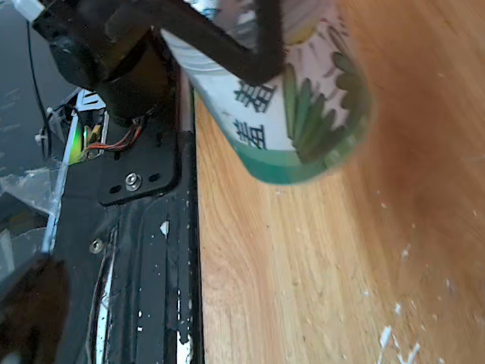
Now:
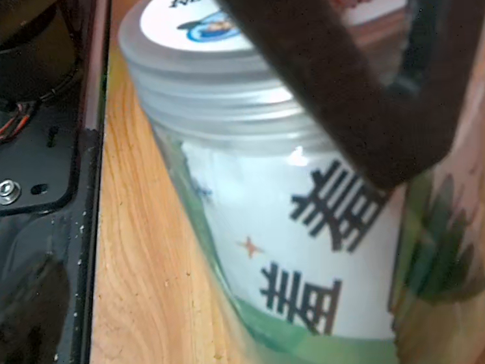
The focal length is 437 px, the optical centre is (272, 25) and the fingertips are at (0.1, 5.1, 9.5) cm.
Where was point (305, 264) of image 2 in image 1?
[256, 119]
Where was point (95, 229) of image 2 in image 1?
[197, 202]
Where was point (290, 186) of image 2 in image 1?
[232, 88]
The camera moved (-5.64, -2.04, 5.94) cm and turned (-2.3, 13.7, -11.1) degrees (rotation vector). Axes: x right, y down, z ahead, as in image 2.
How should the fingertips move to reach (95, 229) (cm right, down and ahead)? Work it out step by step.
In image 1: (197, 202)
Lens distortion: small
With the camera's turn undone = (197, 202) rotated by (2.3, -13.7, 11.1) degrees = (51, 166)
Shift in y = 166 - 229 = -63 px
Pixels from centre = 166 - 25 = 141 px
Depth = (focal length * move down - pixels from centre * move ahead) / shift = (437 * (-2.04) - 141 * 5.94) / (-63) = (-891.48 - 837.54) / (-63) = -1729.02 / (-63) = 27.4 cm
Right of the camera: about -11.1 cm
Down from the camera: about 12.0 cm
Offset = (right, down, depth) - fingertips = (-11.1, 12.0, 27.4) - (0.1, 5.1, 9.5) = (-11.2, 6.9, 17.9) cm
Between the fingers? no
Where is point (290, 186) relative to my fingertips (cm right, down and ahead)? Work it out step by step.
In image 1: (232, 88)
Lens distortion: small
With the camera's turn undone = (232, 88) rotated by (2.3, -13.7, 11.1) degrees = (113, 53)
Shift in x = 113 - 290 = -177 px
Pixels from centre = 113 - 272 = -159 px
Depth = (focal length * move right - pixels from centre * move ahead) / shift = (437 * (-5.64) - (-159) * 5.94) / (-177) = (-2464.68 - (-944.46)) / (-177) = -1520.22 / (-177) = 8.6 cm
Right of the camera: about 0.3 cm
Down from the camera: about 2.9 cm
Offset = (right, down, depth) - fingertips = (0.3, 2.9, 8.6) - (0.1, 5.1, 9.5) = (0.2, -2.2, -0.9) cm
Between the fingers? no
